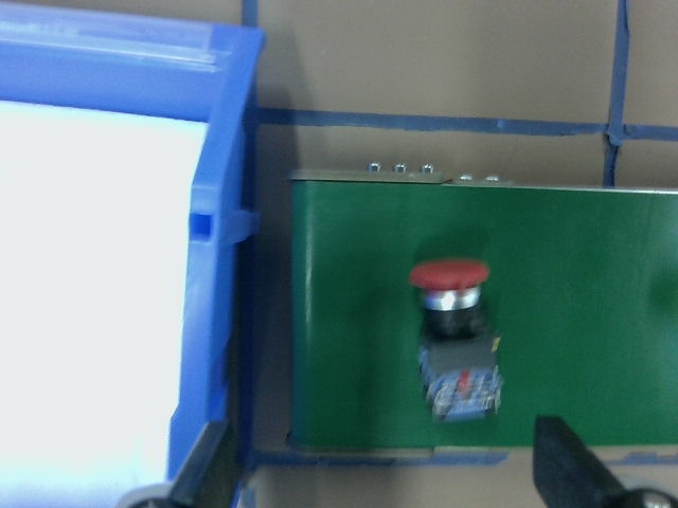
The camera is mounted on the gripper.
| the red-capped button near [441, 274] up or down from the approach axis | Up. |
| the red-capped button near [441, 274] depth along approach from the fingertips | 0.098 m. |
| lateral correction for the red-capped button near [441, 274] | Right. |
